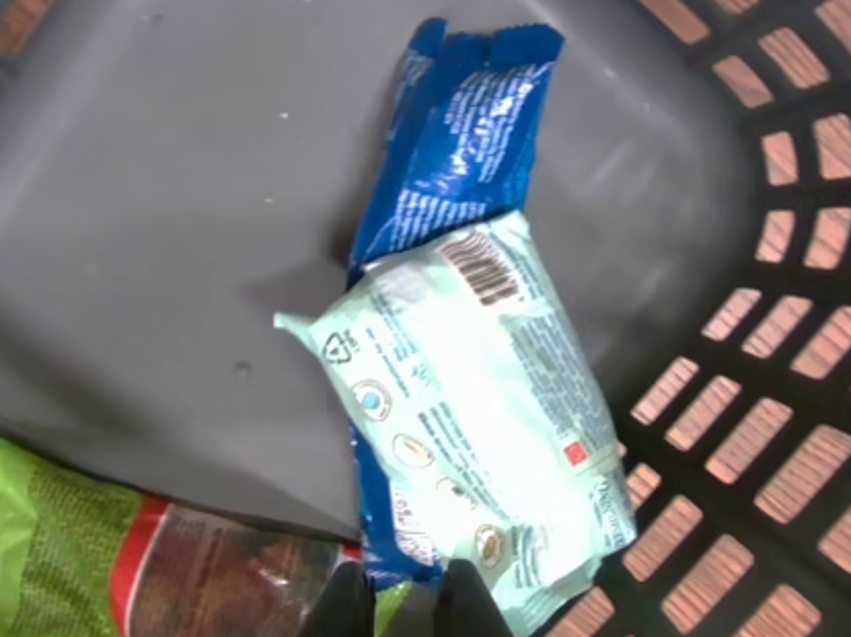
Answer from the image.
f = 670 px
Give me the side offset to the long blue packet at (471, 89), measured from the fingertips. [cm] The horizontal offset in the image from the tool tip to the long blue packet at (471, 89) is 2.1 cm to the right.
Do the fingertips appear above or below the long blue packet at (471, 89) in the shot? In the shot, the fingertips are below the long blue packet at (471, 89).
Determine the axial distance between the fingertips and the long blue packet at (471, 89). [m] The approach-axis offset between the TCP and the long blue packet at (471, 89) is 0.122 m.
